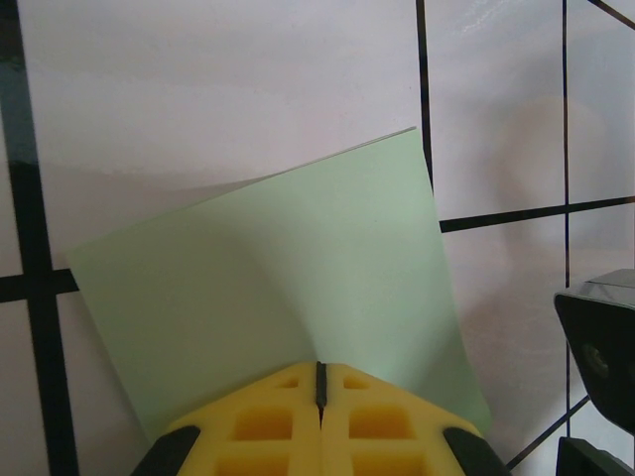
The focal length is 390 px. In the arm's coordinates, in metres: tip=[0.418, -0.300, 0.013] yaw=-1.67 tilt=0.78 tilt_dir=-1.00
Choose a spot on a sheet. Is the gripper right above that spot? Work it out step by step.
Sheet: pixel (288, 288)
Going straight down, the gripper lands at: (313, 379)
Error right in the image ≈ -0.007 m
Error up in the image ≈ 0.023 m
Image right, in the arm's axes = (cos(yaw), sin(yaw)) = (cos(-1.67), sin(-1.67)) = (-0.099, -0.995)
Image up, in the arm's axes = (-sin(yaw), cos(yaw)) = (0.995, -0.099)
Move = error right · image right + error up · image up = -0.007 · (-0.099, -0.995) + 0.023 · (0.995, -0.099) = (0.024, 0.005) m
New position = tip + move = (0.418, -0.300) + (0.024, 0.005) = (0.442, -0.295) m
Distance to move = √(0.024² + 0.005²) = 0.025 m
Lined up (within 0.02 m)? 0.025 ≥ 0.02, so no
